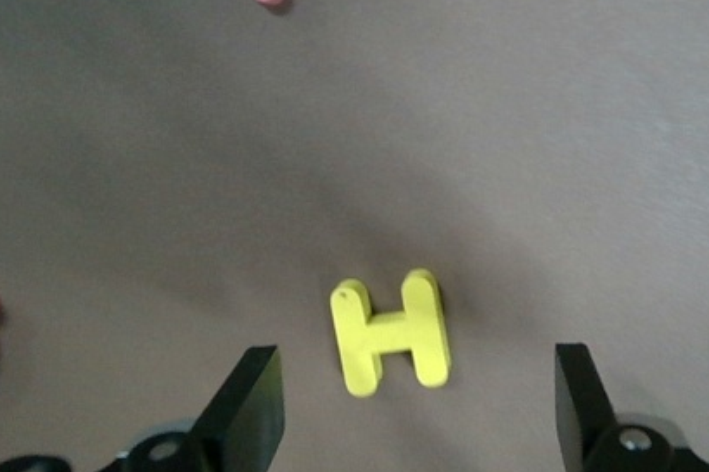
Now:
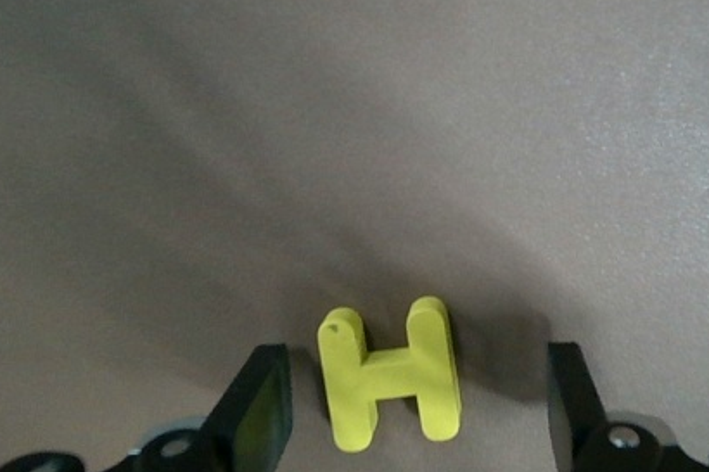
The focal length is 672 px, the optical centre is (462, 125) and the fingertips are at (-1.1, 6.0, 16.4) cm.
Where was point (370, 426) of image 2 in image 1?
[375, 375]
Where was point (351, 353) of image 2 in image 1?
[358, 315]
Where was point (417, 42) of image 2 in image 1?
[405, 61]
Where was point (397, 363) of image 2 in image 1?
[396, 324]
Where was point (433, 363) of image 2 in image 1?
[425, 324]
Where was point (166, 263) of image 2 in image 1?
[206, 244]
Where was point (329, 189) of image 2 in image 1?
[337, 181]
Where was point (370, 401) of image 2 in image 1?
[375, 355]
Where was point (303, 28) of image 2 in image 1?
[313, 53]
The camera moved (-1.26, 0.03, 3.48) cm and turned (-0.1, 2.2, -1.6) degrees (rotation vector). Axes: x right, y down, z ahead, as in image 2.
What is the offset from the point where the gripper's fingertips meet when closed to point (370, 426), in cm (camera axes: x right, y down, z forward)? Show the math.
Match in image 1: (375, 375)
Lens distortion: small
Without the rotation = (375, 375) rotated by (0.1, -2.2, 1.6) degrees = (342, 372)
Shift in y = 372 - 426 = -54 px
Pixels from centre = 372 - 125 = 247 px
Depth = (focal length * move down - pixels from centre * move ahead) / shift = (672 * 0.03 - 247 * 3.48) / (-54) = (20.16 - 859.56) / (-54) = -839.4 / (-54) = 15.5 cm
Right of the camera = (x - centre x) * depth / focal length = (370 - 462) * 15.5 / 672 = -2.1 cm
Down from the camera = (y - centre y) * depth / focal length = (426 - 125) * 15.5 / 672 = 6.9 cm
Offset = (right, down, depth) - fingertips = (-2.1, 6.9, 15.5) - (-1.1, 6.0, 16.4) = (-1.0, 0.9, -0.9) cm
Between the fingers? yes
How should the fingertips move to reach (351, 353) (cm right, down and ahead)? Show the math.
Match in image 1: (358, 315)
Lens distortion: small
Without the rotation = (358, 315) rotated by (0.1, -2.2, 1.6) degrees = (326, 312)
Shift in y = 312 - 353 = -41 px
Pixels from centre = 312 - 125 = 187 px
Depth = (focal length * move down - pixels from centre * move ahead) / shift = (672 * 0.03 - 187 * 3.48) / (-41) = (20.16 - 650.76) / (-41) = -630.6 / (-41) = 15.4 cm
Right of the camera = (x - centre x) * depth / focal length = (351 - 462) * 15.4 / 672 = -2.5 cm
Down from the camera = (y - centre y) * depth / focal length = (353 - 125) * 15.4 / 672 = 5.2 cm
Offset = (right, down, depth) - fingertips = (-2.5, 5.2, 15.4) - (-1.1, 6.0, 16.4) = (-1.4, -0.8, -1.0) cm
Between the fingers? yes
